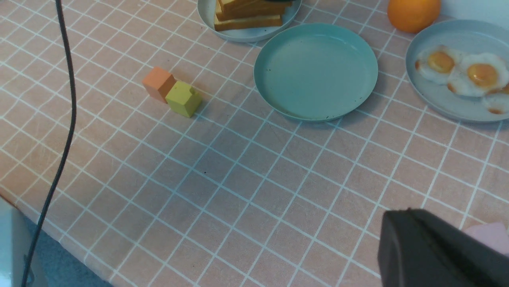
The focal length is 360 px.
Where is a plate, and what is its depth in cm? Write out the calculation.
Pixel: (317, 65)
Endpoints: (253, 72), (377, 72)
Size in the image = 377 − 253 = 124 px
Physical size ≈ 19.0 cm
Depth = focal length × physical size / size in the image = 360 × 19.0 / 124 = 55.2 cm
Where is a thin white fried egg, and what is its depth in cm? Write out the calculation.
Pixel: (439, 58)
Endpoints: (423, 50), (452, 70)
Size in the image = √((452 − 423)² + (70 − 50)²) = 35 px
Physical size ≈ 5.4 cm
Depth = focal length × physical size / size in the image = 360 × 5.4 / 35 = 55.5 cm
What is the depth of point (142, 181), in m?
0.515
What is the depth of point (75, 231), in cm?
48.9
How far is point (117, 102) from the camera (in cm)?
58.8
